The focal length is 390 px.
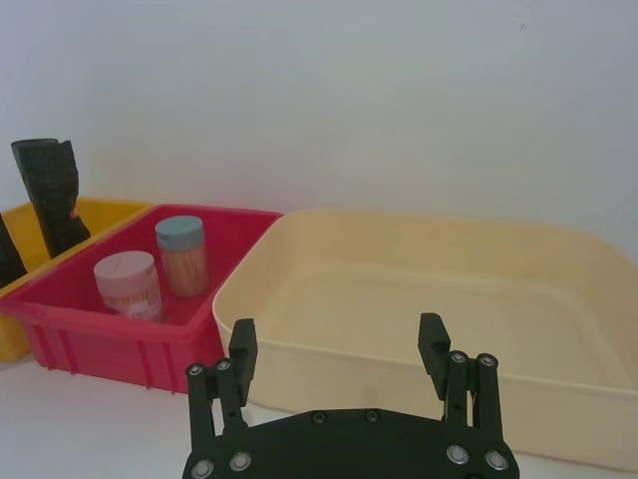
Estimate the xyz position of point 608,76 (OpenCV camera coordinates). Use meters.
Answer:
(0.289, -0.164, 0.390)

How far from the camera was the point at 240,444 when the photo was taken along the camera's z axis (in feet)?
0.342

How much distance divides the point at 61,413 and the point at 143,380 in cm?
6.1

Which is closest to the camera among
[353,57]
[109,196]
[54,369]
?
[54,369]

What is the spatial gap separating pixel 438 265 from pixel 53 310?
14.70 inches

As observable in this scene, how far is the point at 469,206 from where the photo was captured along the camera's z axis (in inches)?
18.98

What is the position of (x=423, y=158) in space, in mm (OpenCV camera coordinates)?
(125, -99, 477)

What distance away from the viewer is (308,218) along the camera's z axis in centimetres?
46.1

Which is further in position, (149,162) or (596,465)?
(149,162)

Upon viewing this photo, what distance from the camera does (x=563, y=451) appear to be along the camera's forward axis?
249 mm

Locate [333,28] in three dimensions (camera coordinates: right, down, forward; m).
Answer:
(0.014, -0.240, 0.443)

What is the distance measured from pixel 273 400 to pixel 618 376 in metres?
0.274

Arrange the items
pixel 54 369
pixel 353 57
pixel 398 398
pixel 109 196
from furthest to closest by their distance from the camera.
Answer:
pixel 109 196 > pixel 353 57 > pixel 54 369 > pixel 398 398

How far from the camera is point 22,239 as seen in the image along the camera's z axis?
19.48 inches

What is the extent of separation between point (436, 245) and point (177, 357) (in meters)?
0.291

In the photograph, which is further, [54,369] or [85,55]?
[85,55]

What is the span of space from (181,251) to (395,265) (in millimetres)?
238

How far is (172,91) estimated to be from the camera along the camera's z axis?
0.519 metres

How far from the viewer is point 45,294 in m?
0.347

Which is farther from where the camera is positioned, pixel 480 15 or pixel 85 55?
pixel 85 55

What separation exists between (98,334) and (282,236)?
0.210 metres

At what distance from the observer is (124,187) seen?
0.584 meters

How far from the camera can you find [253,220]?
1.601 ft
